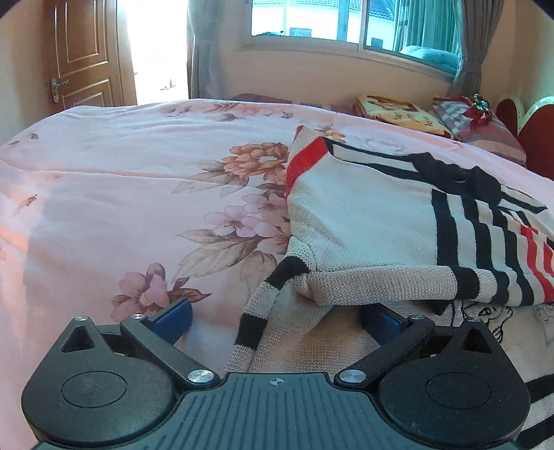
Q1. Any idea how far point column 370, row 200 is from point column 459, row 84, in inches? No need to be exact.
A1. 76in.

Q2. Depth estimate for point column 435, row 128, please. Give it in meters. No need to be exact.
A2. 1.06m.

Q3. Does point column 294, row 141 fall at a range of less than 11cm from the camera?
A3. No.

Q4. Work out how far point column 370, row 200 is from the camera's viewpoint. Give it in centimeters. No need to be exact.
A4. 21cm.

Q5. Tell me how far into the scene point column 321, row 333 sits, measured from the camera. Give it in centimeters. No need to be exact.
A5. 13cm.

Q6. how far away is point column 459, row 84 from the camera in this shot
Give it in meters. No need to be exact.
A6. 1.27m.

